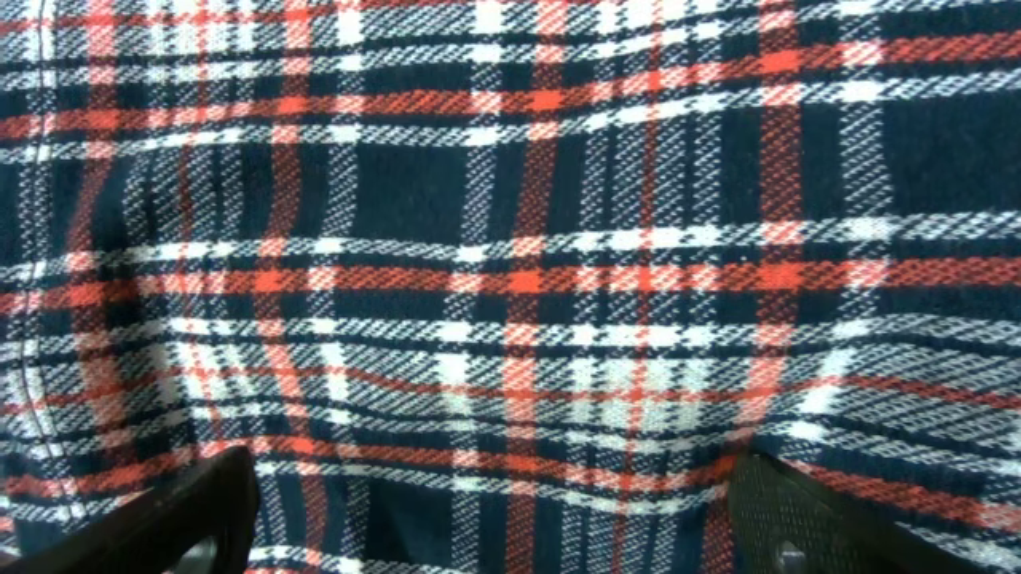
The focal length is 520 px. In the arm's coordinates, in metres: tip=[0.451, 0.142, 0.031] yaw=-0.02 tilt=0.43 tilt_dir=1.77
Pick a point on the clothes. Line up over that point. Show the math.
Clothes: pixel (511, 271)
Spot straight below the gripper: (504, 475)
Offset right in the picture: about 0.002 m
Offset up in the picture: about 0.037 m
Picture right, in the arm's axes = (cos(yaw), sin(yaw)) = (cos(-0.02), sin(-0.02)) = (1.000, -0.020)
Picture up, in the arm's axes = (-sin(yaw), cos(yaw)) = (0.020, 1.000)
Move = offset right * picture right + offset up * picture up = 0.002 * (1.000, -0.020) + 0.037 * (0.020, 1.000) = (0.003, 0.037) m
New position = tip + move = (0.451, 0.142) + (0.003, 0.037) = (0.454, 0.179) m
Distance to move = sqrt(0.003^2 + 0.037^2) = 0.037 m
Lined up already (within 0.02 m)? 0.037 >= 0.02, so no
